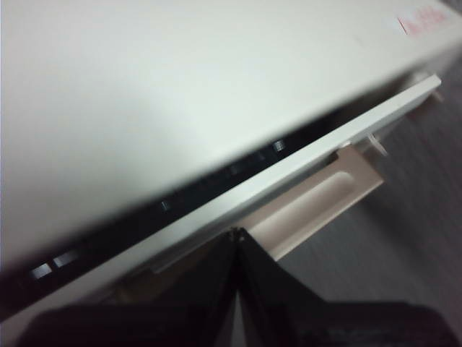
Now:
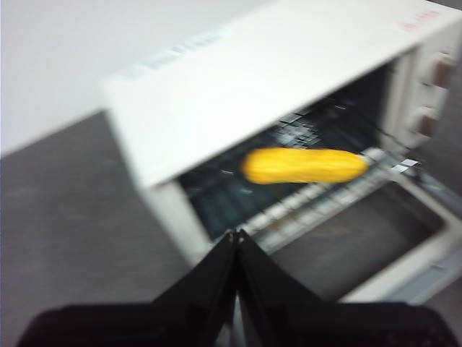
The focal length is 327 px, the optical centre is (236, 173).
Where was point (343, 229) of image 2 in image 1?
hidden
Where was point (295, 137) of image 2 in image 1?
hidden
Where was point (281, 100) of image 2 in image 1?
[209, 118]
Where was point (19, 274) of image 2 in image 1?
out of view
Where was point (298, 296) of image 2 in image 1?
on the gripper
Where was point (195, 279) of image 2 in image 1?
on the gripper
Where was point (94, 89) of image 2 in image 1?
out of view
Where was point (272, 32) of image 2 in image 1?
out of view
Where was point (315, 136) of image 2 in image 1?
hidden
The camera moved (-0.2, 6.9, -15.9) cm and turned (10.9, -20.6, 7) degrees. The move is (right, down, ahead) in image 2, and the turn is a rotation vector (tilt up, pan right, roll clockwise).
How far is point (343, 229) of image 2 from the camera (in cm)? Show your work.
In image 1: hidden, so can't triangulate
Depth: about 42.9 cm
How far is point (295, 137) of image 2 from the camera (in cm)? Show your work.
In image 1: hidden, so can't triangulate
Depth: about 50.0 cm
